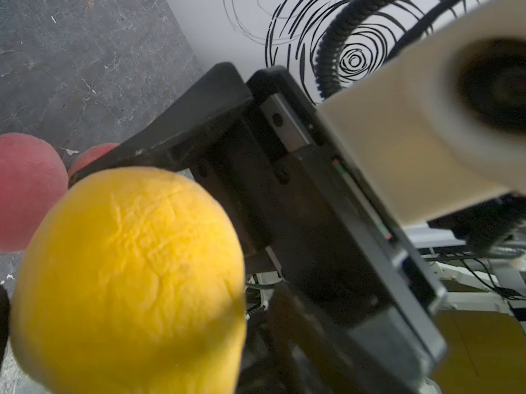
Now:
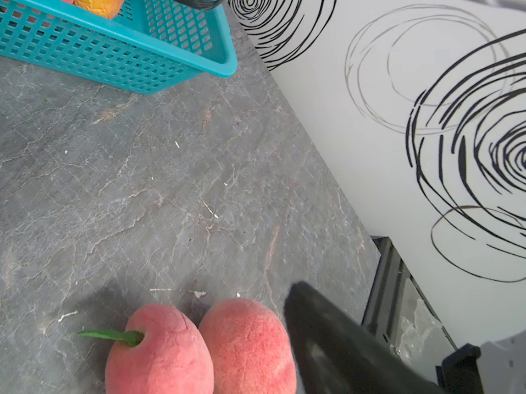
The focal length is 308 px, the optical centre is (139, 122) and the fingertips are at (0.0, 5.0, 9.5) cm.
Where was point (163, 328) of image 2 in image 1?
[13, 141]
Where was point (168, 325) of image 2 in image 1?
[20, 139]
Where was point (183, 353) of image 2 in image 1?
[32, 155]
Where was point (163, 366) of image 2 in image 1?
[8, 163]
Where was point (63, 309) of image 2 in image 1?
out of view
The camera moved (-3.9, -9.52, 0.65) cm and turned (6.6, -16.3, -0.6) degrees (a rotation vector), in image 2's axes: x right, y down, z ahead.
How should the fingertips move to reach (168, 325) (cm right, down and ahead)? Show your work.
Same point in image 1: (20, 139)
Lens distortion: small, but non-square pixels can throw off triangulation
Estimated depth ≈ 20.9 cm
Right of the camera ≈ 2.0 cm
Down from the camera ≈ 12.9 cm
From the fingertips = (right, down, depth) - fingertips = (2.0, 12.9, 20.9) - (0.0, 5.0, 9.5) = (2.0, 7.9, 11.4) cm
Would closing now pinch that exact spot? no
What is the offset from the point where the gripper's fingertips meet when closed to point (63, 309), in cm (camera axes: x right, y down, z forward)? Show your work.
Same point in image 1: out of view, so can't triangulate
Estimated depth ≈ 23.0 cm
Right of the camera ≈ -5.6 cm
Down from the camera ≈ 13.1 cm
From the fingertips = (right, down, depth) - fingertips = (-5.6, 13.1, 23.0) - (0.0, 5.0, 9.5) = (-5.6, 8.1, 13.5) cm
Would closing now pinch that exact spot? no
